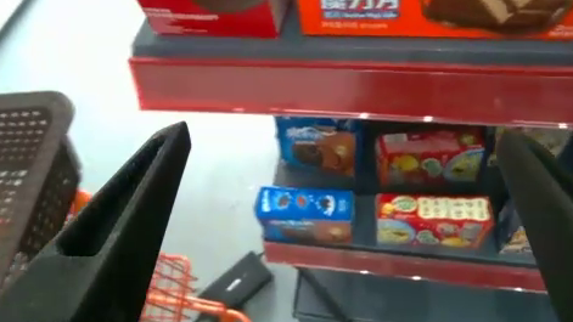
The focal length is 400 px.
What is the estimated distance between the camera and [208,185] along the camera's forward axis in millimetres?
1279

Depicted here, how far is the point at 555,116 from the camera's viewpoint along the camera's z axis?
232 mm

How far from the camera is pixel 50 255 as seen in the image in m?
0.081

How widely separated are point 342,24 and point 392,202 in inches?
13.49

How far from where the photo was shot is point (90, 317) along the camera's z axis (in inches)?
2.88

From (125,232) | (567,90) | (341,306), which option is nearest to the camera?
(125,232)

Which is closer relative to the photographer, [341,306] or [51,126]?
[51,126]

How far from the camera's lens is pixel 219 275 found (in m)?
1.123

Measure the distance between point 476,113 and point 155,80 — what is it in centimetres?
21.6

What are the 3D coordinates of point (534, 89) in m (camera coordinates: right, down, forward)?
(0.146, -0.042, 0.224)

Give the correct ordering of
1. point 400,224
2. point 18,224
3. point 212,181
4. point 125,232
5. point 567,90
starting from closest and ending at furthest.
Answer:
point 125,232, point 567,90, point 18,224, point 400,224, point 212,181

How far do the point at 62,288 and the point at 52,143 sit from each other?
1.030ft

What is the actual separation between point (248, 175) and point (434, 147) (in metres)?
0.794

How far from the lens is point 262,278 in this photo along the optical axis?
105.8 cm

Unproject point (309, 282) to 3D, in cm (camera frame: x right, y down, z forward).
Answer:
(5.7, 28.8, 94.6)

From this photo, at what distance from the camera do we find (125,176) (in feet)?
0.334

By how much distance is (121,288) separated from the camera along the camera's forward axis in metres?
0.086

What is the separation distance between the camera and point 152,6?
0.867 ft

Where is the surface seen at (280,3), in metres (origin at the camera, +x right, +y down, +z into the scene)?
(-0.003, -0.100, 0.253)

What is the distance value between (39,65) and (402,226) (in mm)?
1642

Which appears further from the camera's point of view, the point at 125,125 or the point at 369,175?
the point at 125,125

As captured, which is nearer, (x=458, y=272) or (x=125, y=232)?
(x=125, y=232)

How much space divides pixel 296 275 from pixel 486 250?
587 millimetres
